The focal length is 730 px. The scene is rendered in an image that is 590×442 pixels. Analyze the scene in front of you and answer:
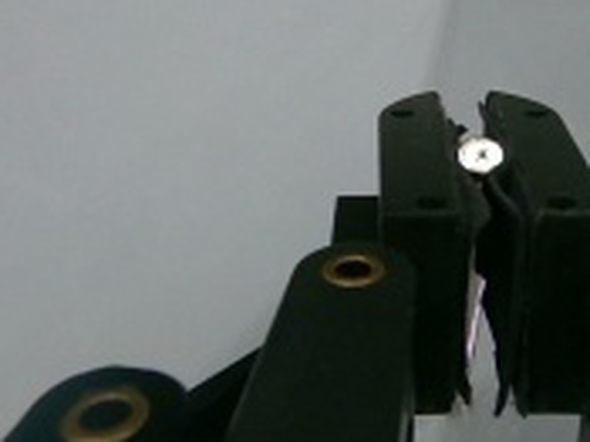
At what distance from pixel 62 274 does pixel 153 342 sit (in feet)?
0.094

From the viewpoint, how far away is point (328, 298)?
73 mm

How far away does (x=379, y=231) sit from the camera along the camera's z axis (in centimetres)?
8.4

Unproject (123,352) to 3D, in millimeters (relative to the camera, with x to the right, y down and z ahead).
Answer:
(-33, 26, 155)

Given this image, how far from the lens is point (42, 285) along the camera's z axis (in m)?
0.168

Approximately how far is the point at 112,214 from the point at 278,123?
0.044 meters

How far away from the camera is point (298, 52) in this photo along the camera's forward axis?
196 mm

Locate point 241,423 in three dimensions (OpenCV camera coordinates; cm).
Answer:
(-0.4, 1.5, 5.8)

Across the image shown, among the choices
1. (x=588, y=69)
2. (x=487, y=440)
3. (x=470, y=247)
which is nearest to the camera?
(x=470, y=247)

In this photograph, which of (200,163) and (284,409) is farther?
(200,163)

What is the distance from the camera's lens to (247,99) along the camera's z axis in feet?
0.620

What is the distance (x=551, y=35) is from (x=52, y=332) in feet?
0.453

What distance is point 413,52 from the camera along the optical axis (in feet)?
0.618

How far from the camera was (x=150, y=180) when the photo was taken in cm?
17.9

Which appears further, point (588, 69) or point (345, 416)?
point (588, 69)

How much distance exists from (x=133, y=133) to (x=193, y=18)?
0.139ft

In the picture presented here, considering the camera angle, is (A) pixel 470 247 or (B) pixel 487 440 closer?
(A) pixel 470 247

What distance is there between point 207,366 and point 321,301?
0.268ft

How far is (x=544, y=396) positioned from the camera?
0.086 metres

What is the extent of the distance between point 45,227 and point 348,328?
12.5 centimetres

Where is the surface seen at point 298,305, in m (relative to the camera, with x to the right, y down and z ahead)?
(0.001, 0.008, 0.072)

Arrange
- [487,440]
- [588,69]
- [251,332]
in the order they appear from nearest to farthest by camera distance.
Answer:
[487,440] < [251,332] < [588,69]

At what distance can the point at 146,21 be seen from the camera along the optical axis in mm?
213
